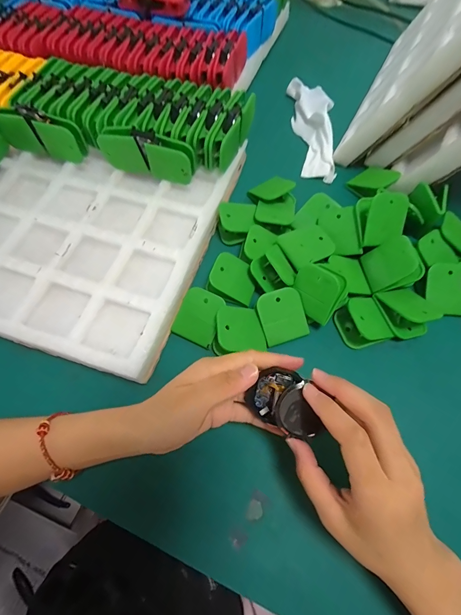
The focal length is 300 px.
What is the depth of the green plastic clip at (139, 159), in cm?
37.5
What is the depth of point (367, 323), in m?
0.300
